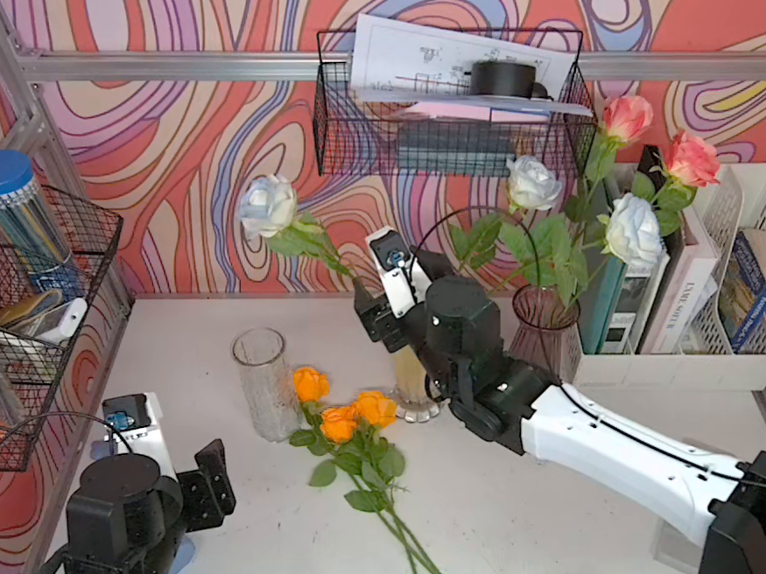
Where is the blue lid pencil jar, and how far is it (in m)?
(4, 179), 0.703 m
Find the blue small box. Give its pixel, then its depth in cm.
(746, 298), 103.0 cm
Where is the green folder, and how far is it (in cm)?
(606, 271), 89.7 cm
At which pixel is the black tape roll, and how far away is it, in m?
(503, 79), 0.835 m
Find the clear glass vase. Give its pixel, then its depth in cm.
(266, 378), 90.6 cm
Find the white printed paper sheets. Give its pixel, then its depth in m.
(389, 56), 0.865 m
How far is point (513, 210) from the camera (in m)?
0.818
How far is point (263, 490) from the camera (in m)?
0.978
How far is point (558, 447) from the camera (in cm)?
57.5
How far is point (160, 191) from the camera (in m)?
1.091
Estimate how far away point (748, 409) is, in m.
1.069
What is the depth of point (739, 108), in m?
0.987
